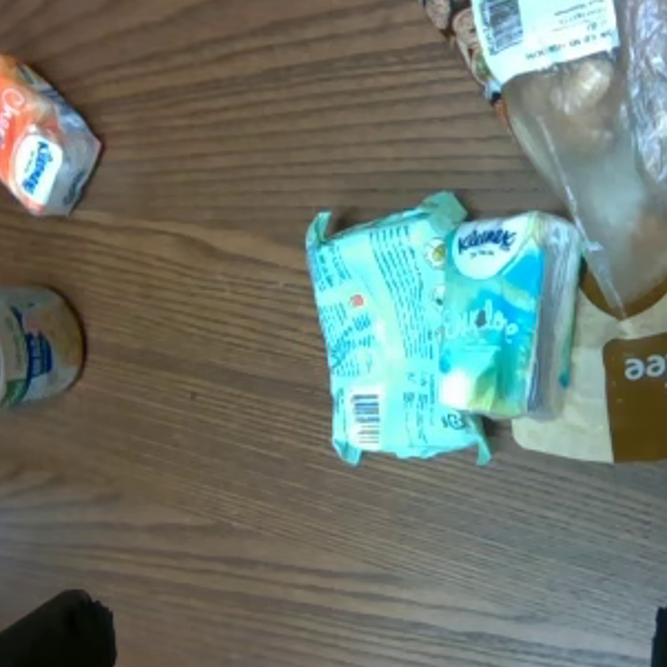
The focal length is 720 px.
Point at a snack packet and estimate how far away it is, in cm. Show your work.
Pixel: (375, 262)
Edges: (384, 221), (408, 457)
Size in the image = √((408 - 384)² + (457 - 221)²) = 237 px
True size ≈ 10.7 cm
Distance from the camera = focal length · true size / size in the image = 720 · 10.7 / 237 = 32.5 cm
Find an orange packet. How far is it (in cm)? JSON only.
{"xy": [21, 127], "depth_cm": 37.1}
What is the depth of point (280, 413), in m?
0.377
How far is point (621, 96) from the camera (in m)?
0.258
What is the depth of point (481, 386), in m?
0.277
